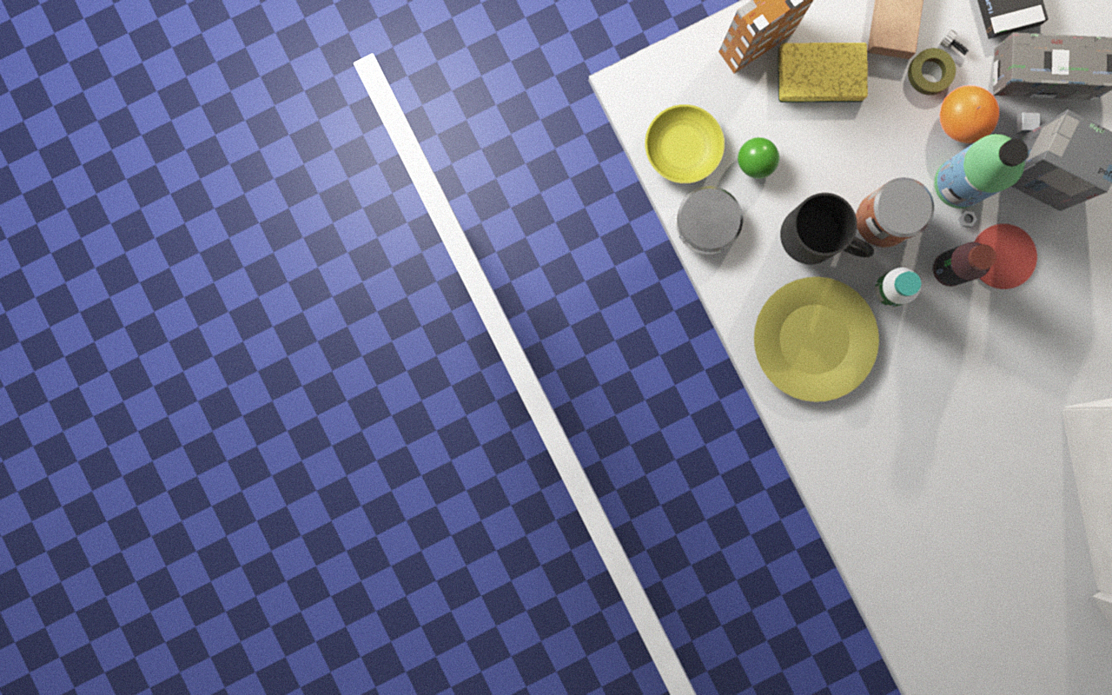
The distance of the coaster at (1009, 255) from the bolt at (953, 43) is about 0.3 metres.
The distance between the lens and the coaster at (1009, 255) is 1.8 metres.
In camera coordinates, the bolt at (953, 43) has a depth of 1.8 metres.
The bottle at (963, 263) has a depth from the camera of 1.6 metres.
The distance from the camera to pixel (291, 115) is 2.4 metres.
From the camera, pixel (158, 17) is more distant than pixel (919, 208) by 0.8 metres.
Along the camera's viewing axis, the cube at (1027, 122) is 1.7 metres out.
